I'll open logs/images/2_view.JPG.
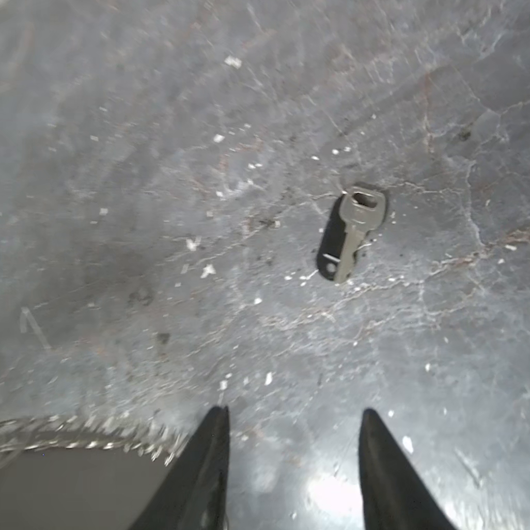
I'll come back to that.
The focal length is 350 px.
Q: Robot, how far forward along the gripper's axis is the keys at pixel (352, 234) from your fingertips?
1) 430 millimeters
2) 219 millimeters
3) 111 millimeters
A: 3) 111 millimeters
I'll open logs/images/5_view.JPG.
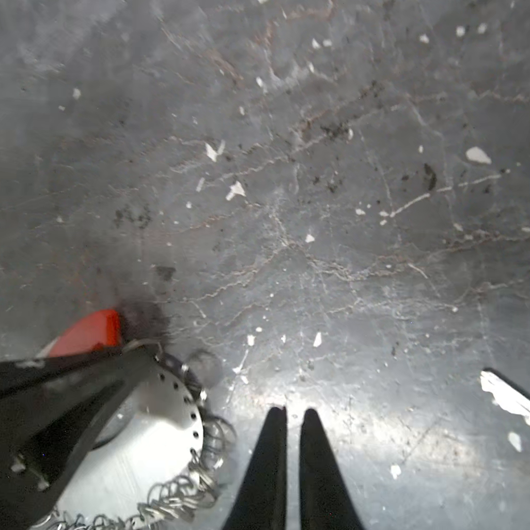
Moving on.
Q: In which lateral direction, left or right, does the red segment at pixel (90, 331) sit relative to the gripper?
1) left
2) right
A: 1) left
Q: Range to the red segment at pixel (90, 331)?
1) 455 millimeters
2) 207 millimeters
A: 2) 207 millimeters
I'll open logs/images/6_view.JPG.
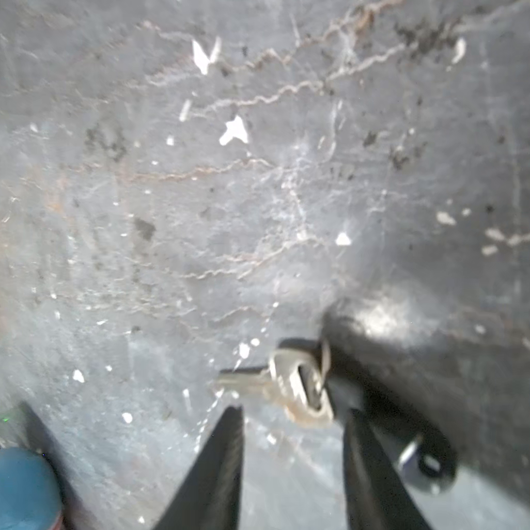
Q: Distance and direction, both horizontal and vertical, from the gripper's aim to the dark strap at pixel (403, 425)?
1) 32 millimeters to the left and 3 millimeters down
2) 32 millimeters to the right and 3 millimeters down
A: 2) 32 millimeters to the right and 3 millimeters down
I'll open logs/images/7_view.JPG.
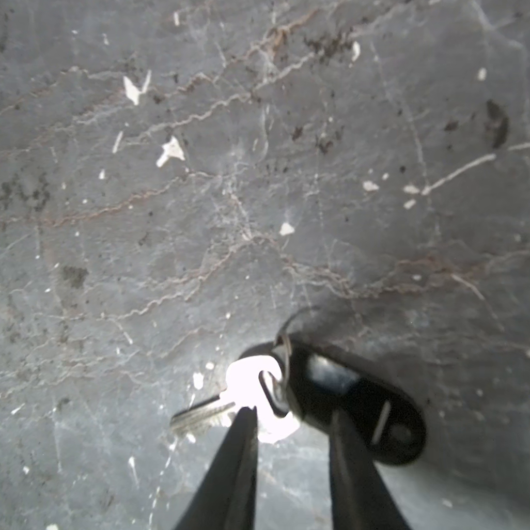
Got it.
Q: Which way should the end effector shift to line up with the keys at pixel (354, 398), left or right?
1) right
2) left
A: 1) right
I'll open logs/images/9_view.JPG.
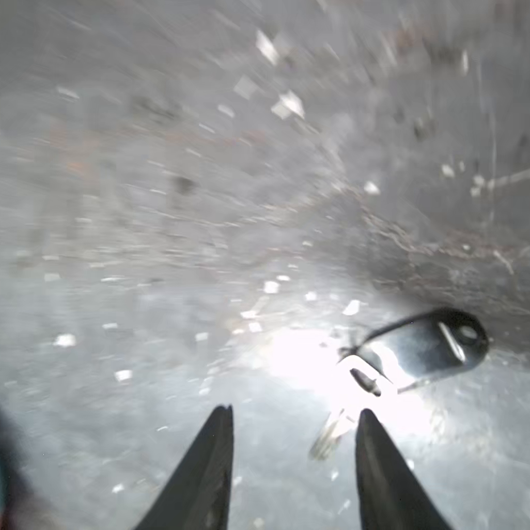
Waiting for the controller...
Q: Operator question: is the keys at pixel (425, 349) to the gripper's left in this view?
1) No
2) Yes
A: 1) No
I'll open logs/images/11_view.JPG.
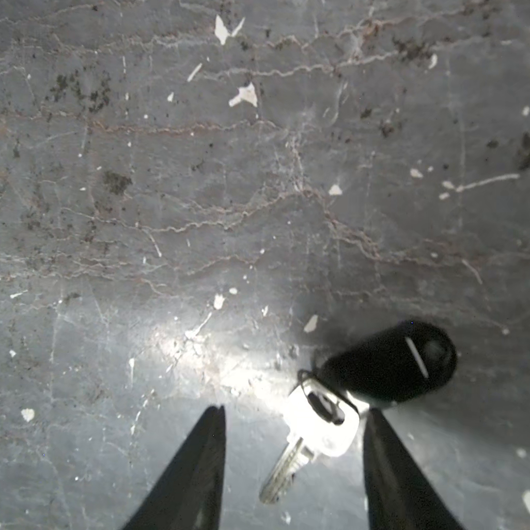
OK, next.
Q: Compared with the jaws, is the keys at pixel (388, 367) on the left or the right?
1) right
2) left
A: 1) right
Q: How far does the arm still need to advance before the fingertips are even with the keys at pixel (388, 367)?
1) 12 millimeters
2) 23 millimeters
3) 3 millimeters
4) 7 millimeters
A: 2) 23 millimeters
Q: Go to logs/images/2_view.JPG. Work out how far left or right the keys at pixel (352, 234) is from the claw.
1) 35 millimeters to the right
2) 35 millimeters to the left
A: 1) 35 millimeters to the right
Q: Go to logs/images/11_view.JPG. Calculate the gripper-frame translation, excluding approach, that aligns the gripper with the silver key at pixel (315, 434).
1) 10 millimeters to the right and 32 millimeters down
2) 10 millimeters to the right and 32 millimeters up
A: 1) 10 millimeters to the right and 32 millimeters down
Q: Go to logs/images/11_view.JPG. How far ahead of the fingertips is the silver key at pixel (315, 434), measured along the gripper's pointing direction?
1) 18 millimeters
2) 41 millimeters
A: 1) 18 millimeters
